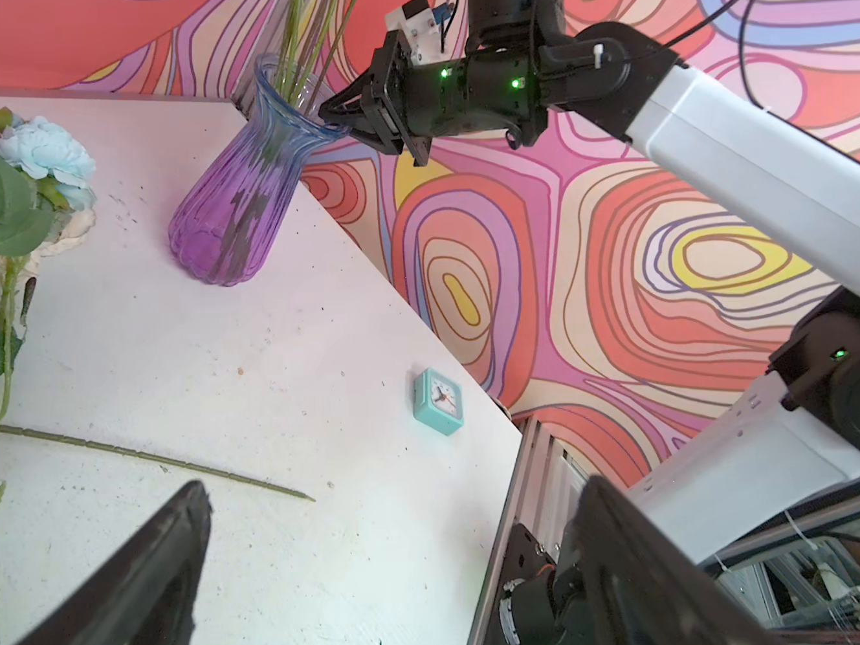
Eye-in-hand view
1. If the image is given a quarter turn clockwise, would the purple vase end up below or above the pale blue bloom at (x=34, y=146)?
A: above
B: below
B
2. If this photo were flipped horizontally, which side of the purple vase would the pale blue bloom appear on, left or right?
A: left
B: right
B
